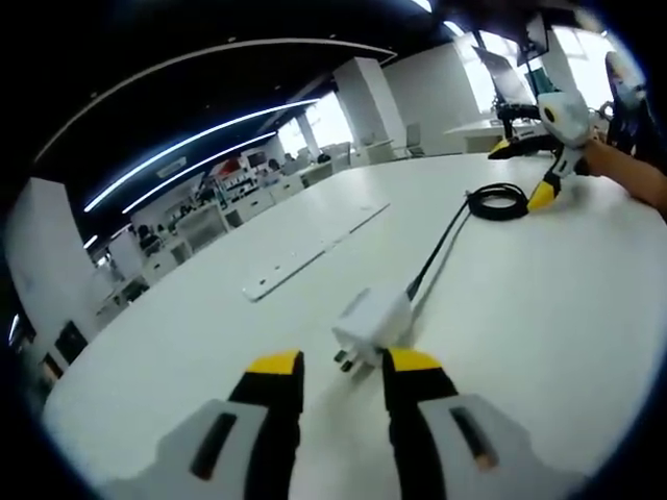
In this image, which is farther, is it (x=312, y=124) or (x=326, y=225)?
(x=312, y=124)

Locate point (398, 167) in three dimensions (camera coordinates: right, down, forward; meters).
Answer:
(0.209, -0.290, 0.712)

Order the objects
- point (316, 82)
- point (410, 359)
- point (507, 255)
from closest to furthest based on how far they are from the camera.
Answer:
point (410, 359)
point (507, 255)
point (316, 82)

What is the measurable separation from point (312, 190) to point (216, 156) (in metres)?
6.09

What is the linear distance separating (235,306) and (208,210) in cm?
171.2

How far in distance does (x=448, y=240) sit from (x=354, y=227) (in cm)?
16.5

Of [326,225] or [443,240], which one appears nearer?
[443,240]

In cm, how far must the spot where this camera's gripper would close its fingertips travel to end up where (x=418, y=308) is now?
7.9

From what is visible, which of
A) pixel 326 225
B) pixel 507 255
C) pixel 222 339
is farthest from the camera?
pixel 326 225

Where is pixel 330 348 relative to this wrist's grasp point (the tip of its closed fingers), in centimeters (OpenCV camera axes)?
(-0.4, 2.8, 3.8)

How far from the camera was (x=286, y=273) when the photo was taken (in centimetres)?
29.9

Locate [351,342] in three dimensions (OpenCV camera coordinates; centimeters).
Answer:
(0.7, 5.3, 11.8)

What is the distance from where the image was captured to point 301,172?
2.83 m

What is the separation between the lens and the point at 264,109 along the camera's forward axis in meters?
4.29

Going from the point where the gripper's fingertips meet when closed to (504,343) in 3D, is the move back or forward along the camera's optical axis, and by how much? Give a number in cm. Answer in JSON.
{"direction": "back", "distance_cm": 2.0}

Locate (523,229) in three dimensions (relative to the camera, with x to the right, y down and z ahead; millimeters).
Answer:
(213, -23, 186)

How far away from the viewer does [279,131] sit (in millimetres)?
6016

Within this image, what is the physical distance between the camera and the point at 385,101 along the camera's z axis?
352.5cm

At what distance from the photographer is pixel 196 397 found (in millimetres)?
142

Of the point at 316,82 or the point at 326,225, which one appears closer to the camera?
the point at 326,225

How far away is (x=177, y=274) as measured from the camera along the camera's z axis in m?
0.56

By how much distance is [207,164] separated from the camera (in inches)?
205.28

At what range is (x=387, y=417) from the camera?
0.322ft

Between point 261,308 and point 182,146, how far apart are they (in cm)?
573.6

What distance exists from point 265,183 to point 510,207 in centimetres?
310.4

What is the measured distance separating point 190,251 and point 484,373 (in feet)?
6.60

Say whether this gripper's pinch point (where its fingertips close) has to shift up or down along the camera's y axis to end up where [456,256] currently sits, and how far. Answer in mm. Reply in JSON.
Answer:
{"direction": "up", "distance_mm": 44}
